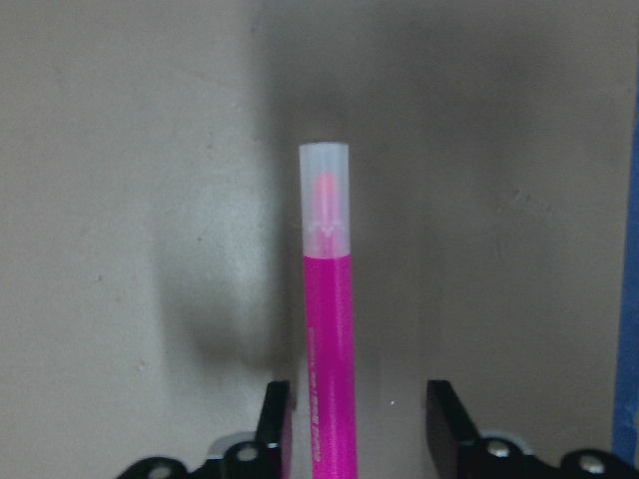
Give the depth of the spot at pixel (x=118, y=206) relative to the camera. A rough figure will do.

152 millimeters

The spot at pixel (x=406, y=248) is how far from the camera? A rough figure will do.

159 millimeters

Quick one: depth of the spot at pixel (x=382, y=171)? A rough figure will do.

155 millimeters

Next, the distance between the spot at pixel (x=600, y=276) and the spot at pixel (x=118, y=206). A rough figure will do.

167 millimeters

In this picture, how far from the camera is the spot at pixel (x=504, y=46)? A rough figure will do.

151 millimeters

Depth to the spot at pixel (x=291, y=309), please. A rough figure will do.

159 millimeters

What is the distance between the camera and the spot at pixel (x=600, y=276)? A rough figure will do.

163 millimeters

